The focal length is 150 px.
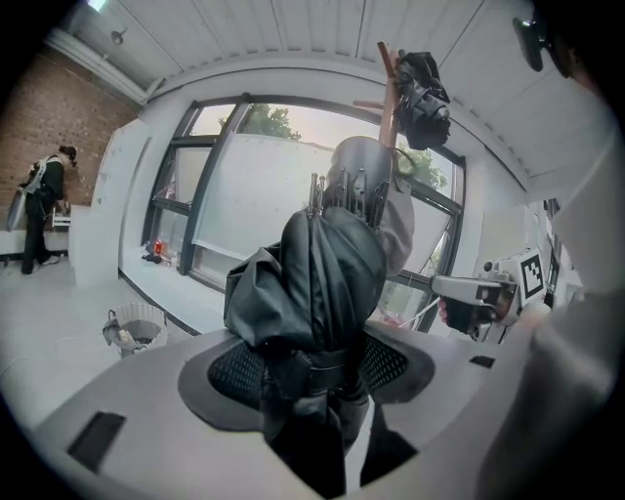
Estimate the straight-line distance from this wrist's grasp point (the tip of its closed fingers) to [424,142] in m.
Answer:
0.30

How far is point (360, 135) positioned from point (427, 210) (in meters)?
0.99

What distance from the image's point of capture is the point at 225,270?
142.2 cm

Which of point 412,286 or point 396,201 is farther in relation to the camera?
point 412,286

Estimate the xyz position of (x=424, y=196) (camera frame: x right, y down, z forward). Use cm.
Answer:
(109.3, -50.6, 115.7)

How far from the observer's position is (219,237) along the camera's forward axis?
1328 mm

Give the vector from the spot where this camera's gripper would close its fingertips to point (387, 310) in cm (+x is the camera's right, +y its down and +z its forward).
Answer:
(81.0, 58.7, 128.1)

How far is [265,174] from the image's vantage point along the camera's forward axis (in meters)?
1.27

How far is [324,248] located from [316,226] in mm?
12

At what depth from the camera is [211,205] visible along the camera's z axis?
1324 millimetres

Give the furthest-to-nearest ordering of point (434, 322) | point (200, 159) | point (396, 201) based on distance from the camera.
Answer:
1. point (200, 159)
2. point (434, 322)
3. point (396, 201)

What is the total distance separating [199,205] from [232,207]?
0.39 meters

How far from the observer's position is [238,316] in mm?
77

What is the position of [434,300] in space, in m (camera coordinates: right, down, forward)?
(1.275, 0.522, 1.206)

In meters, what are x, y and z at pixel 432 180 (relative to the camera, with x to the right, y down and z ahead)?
(1.272, -0.725, 1.189)

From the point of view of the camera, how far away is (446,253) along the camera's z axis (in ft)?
3.87

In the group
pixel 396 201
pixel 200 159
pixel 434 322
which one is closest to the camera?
pixel 396 201

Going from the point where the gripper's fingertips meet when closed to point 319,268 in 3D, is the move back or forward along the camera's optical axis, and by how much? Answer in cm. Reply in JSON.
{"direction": "back", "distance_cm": 3.9}

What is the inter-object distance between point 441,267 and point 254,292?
70.63 inches

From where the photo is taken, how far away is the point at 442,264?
3.939ft

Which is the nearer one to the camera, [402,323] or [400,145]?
[400,145]

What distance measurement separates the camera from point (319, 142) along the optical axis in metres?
1.24

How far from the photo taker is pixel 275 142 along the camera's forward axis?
4.124ft

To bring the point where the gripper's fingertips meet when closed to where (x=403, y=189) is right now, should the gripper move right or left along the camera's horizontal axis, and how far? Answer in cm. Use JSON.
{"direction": "right", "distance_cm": 15.7}

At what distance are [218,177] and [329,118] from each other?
1.31m

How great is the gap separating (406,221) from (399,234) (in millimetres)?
27

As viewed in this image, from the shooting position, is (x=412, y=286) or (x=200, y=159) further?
(x=200, y=159)
